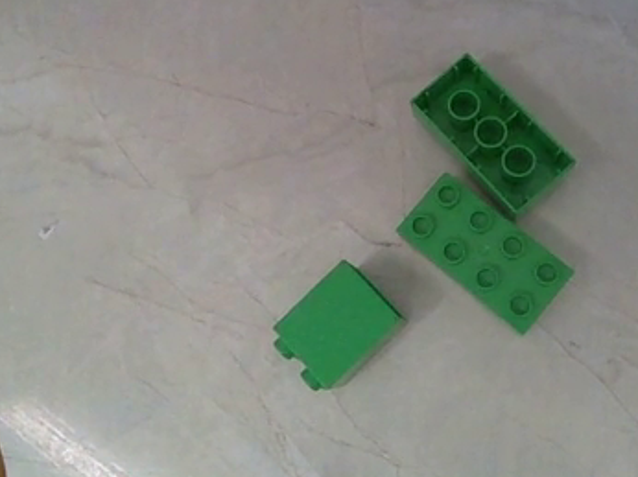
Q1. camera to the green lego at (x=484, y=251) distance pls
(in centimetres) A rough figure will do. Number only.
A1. 28

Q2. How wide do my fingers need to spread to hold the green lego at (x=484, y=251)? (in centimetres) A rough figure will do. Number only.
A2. 3

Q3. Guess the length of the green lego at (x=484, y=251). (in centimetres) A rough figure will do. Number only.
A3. 6

